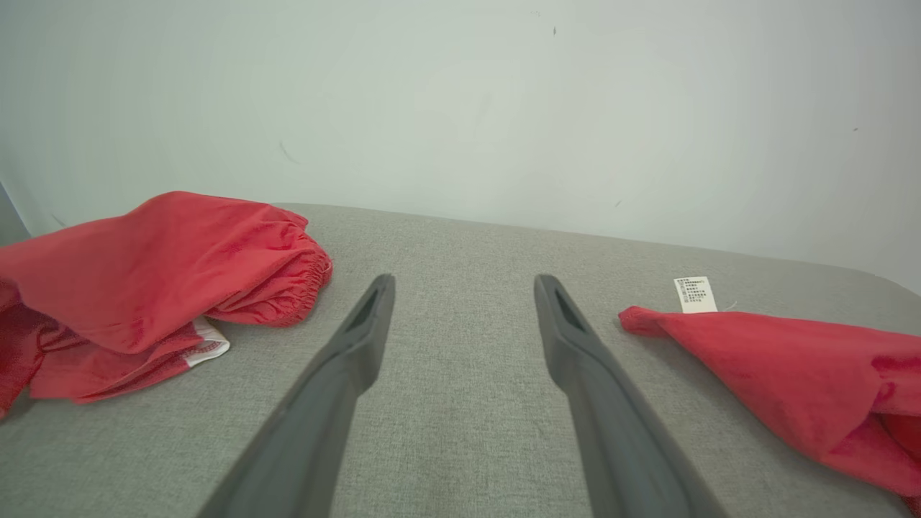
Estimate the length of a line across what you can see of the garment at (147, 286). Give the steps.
Actual span ≈ 10.5 cm
Endpoints: (124, 215), (176, 373)
Apparent span = sqrt((176 - 124)^2 + (373 - 215)^2) = 166 px
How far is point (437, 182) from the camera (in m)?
0.58
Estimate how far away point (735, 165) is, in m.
0.57
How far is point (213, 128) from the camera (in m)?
0.53
